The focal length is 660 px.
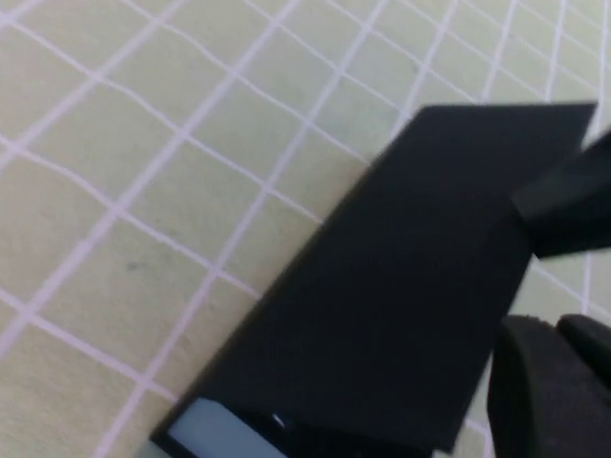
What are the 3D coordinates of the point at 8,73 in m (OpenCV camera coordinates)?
(-0.106, -0.055, 0.235)

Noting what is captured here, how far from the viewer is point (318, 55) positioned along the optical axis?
31.9 centimetres

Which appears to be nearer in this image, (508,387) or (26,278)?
(508,387)

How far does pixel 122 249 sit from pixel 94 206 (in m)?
0.02

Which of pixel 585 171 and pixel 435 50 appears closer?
pixel 585 171

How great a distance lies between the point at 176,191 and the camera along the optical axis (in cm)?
23.5

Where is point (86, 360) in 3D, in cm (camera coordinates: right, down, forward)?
(-6.2, 3.8, 18.9)

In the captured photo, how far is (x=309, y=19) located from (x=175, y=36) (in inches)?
3.18

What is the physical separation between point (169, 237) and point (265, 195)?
46 mm

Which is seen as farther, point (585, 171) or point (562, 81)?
point (562, 81)

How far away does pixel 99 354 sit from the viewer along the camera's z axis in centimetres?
19.1

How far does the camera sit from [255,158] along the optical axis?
0.860ft

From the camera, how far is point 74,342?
0.19 m

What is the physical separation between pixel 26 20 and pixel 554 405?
0.24 m

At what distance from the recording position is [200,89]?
0.27 metres

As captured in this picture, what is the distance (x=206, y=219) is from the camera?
0.23 m

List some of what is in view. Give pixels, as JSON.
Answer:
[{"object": "raised black lid", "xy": [387, 284]}]

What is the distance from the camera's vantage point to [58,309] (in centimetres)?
19.3
